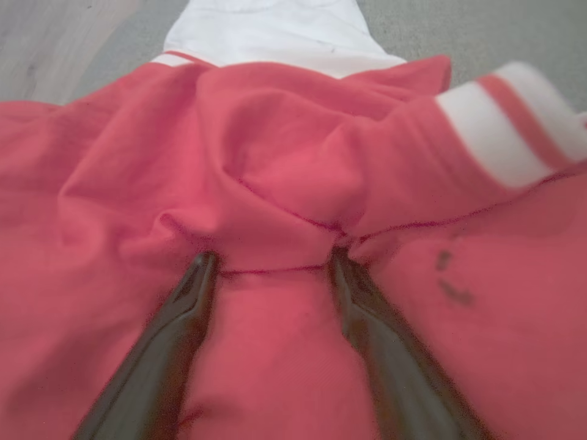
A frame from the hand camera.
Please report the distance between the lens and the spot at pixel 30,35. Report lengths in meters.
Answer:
0.741 meters
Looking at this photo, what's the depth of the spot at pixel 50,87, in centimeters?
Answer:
66.5 centimeters
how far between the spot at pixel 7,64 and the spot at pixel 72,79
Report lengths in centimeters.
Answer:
22.0 centimeters
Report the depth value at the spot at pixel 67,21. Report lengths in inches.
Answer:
29.7 inches
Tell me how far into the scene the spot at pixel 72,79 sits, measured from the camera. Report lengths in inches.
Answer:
26.6 inches
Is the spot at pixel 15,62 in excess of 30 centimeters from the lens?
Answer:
yes
